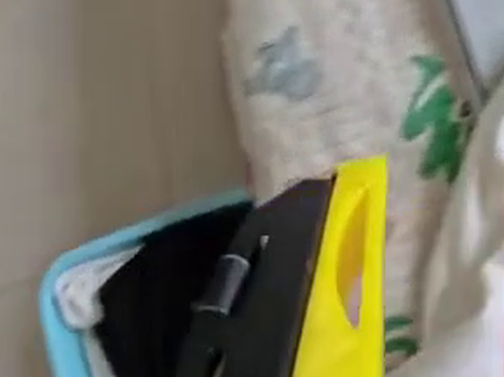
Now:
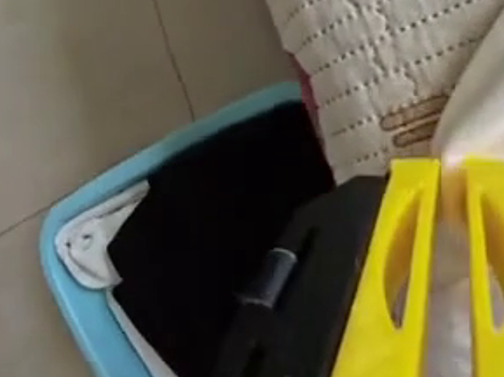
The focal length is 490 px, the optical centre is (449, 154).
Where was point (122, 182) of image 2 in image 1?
[116, 245]
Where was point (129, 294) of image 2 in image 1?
[110, 331]
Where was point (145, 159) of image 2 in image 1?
[137, 230]
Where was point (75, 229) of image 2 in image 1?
[73, 276]
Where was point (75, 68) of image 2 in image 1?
[83, 167]
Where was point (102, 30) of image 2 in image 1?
[111, 140]
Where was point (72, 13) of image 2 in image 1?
[88, 121]
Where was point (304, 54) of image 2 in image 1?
[254, 152]
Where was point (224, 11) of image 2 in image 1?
[211, 142]
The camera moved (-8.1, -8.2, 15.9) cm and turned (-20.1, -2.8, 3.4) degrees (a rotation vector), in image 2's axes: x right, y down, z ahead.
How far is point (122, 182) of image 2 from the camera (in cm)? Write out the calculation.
In image 1: (116, 245)
Lens distortion: too large to triangulate
Depth by eye ≈ 39.0 cm
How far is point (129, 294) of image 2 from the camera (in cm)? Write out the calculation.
In image 1: (110, 331)
Lens distortion: too large to triangulate
Depth by eye ≈ 39.4 cm
